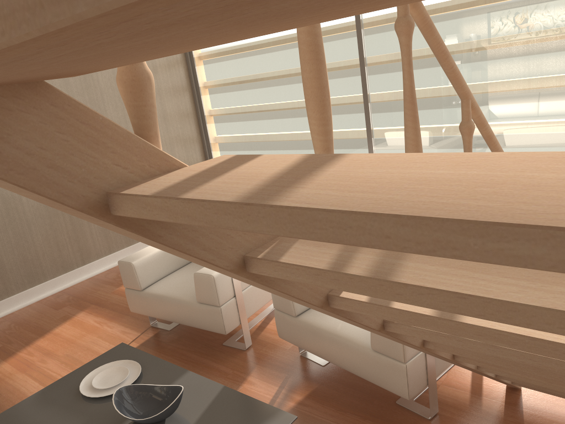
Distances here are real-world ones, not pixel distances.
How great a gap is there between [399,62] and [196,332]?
2.61 meters

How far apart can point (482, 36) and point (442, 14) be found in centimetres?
34

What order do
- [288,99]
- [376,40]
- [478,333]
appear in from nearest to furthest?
[478,333]
[376,40]
[288,99]

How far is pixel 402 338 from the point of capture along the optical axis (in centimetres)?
130

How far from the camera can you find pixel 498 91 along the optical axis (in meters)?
3.54

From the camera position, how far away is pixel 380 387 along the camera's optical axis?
252 centimetres

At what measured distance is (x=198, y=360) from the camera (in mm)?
3023

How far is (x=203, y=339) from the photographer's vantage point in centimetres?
326

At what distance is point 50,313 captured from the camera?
403cm

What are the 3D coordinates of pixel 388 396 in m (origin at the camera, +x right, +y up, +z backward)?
(0.53, -0.92, -2.45)

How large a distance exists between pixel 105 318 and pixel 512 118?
340cm

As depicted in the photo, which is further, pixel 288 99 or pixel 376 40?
pixel 288 99

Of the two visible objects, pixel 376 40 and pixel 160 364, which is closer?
pixel 160 364

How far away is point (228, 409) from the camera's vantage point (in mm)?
2076

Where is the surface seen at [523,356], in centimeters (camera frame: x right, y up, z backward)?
(49, -30, -100)

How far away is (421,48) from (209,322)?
2.60 metres

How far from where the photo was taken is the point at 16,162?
20.8 inches

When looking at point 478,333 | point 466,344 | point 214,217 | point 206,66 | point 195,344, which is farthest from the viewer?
point 206,66

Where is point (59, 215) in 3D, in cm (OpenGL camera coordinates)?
(-204, -3, -449)

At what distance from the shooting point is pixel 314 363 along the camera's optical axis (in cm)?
281

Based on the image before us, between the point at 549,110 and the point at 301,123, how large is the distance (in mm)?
2175

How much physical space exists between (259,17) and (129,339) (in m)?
3.48

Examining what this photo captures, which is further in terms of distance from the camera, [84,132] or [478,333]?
[478,333]
